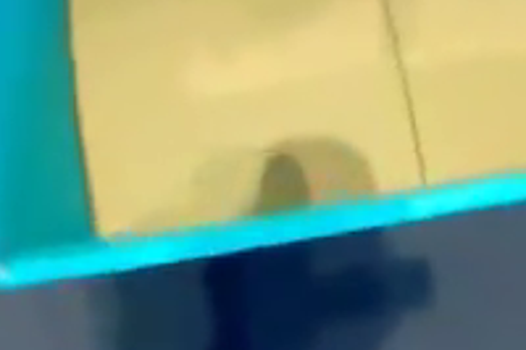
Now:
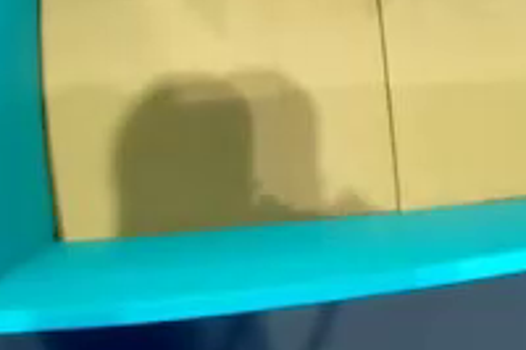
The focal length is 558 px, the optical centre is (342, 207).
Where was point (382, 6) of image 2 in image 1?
out of view
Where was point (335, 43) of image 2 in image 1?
[347, 33]
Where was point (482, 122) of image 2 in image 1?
[498, 95]
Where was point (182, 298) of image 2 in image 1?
[200, 241]
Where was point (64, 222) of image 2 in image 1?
[101, 222]
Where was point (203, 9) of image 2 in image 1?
[221, 13]
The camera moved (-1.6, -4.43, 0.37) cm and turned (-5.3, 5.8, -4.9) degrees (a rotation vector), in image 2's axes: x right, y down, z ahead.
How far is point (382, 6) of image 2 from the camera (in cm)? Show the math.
In image 1: out of view, so can't triangulate
Estimated depth ≈ 33.1 cm
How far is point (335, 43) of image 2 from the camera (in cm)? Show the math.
In image 1: (347, 33)
Lens distortion: too large to triangulate
Estimated depth ≈ 32.8 cm
